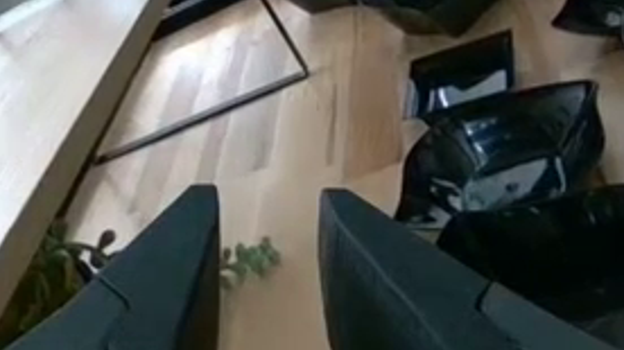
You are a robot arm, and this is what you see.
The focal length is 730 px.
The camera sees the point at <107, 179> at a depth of 63.0 cm.
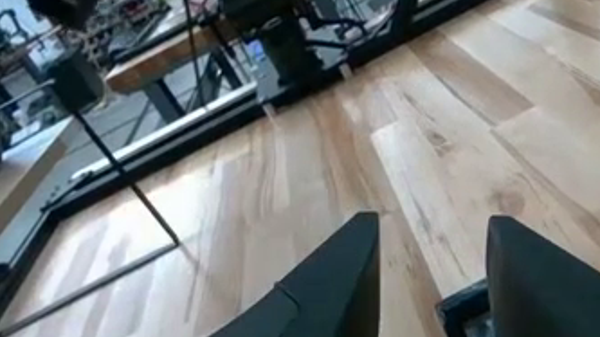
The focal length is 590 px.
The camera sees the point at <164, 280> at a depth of 54.1 cm.
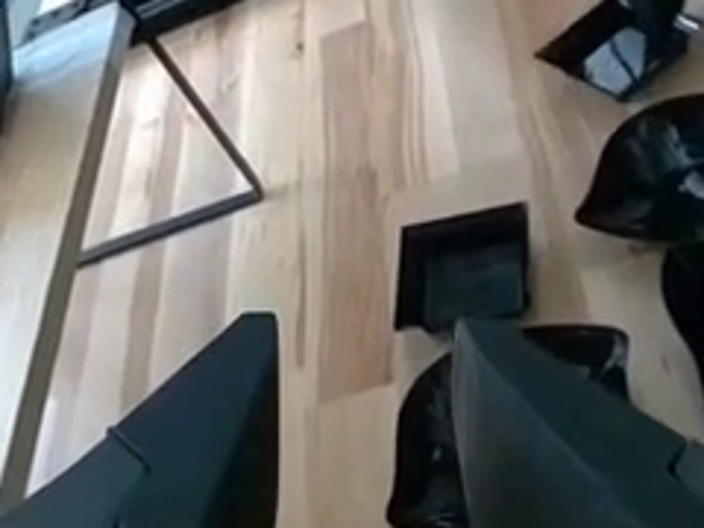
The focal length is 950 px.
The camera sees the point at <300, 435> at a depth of 45.1 cm.
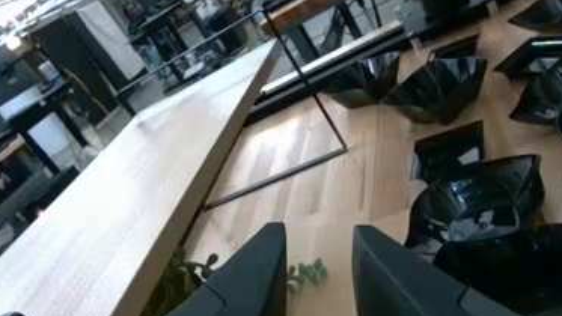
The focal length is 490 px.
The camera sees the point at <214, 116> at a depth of 38.7 cm.
